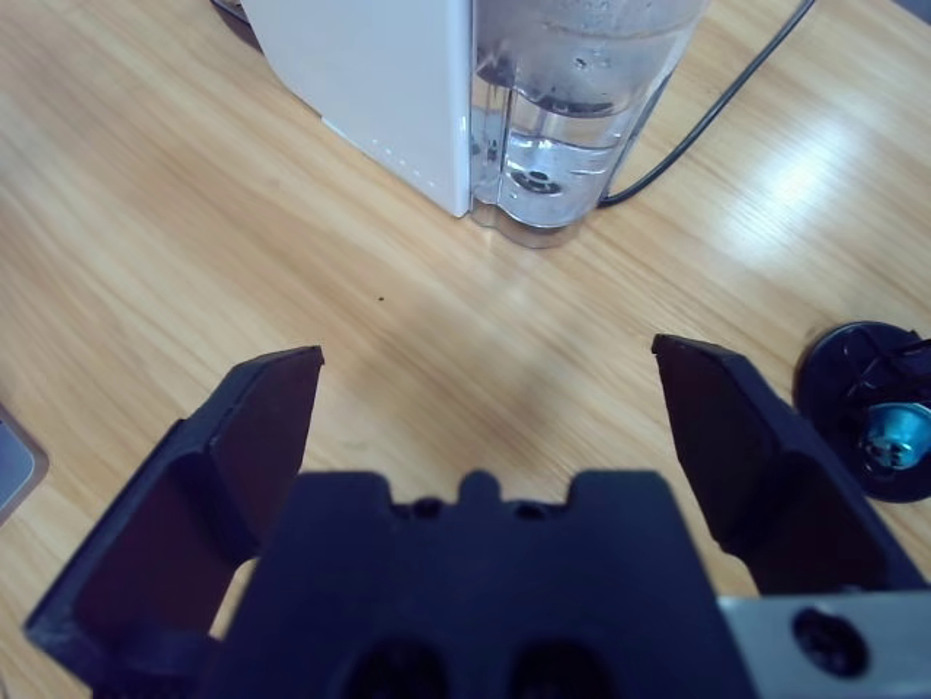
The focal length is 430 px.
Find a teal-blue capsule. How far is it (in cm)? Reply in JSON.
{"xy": [890, 431], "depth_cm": 22.4}
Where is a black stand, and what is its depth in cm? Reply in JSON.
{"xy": [866, 401], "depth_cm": 24.6}
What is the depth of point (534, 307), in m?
0.273
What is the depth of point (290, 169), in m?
0.292
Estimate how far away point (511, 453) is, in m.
0.250
